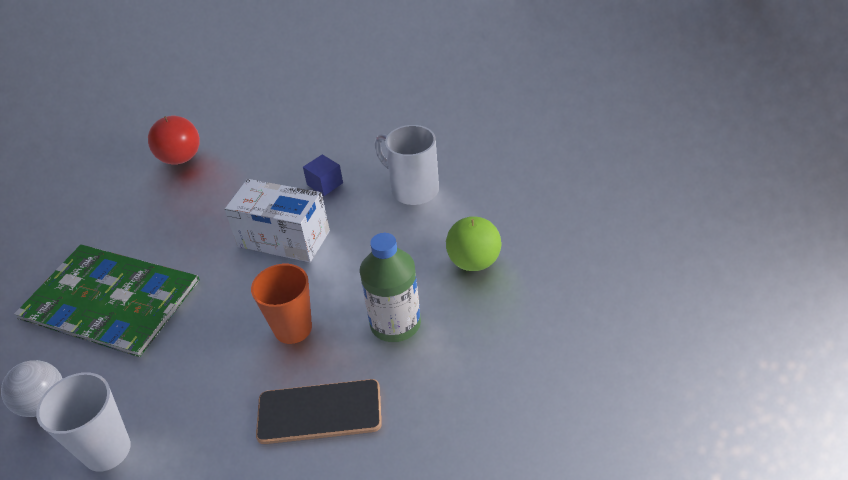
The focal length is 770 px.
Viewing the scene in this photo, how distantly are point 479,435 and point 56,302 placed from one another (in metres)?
0.606

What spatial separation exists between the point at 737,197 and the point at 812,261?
0.476 ft

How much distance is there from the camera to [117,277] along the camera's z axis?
1.075 metres

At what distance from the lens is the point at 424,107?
1.330 metres

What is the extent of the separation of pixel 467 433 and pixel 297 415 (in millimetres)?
199

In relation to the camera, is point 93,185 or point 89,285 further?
point 93,185

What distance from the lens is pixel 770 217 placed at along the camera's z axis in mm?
1084

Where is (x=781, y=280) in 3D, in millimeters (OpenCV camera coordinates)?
(465, 53, 1001)

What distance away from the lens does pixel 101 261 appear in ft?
3.610

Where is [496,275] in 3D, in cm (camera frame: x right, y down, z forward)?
(9.8, 4.8, 104.2)

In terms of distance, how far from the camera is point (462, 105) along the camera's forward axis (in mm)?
1327

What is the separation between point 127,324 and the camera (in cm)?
101.2

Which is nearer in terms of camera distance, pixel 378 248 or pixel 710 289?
pixel 378 248

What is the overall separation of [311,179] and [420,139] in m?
0.179

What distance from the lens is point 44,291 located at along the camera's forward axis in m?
1.066

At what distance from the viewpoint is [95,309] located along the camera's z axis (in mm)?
1035

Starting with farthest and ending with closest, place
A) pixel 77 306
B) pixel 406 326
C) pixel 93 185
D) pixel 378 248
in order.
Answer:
1. pixel 93 185
2. pixel 77 306
3. pixel 406 326
4. pixel 378 248
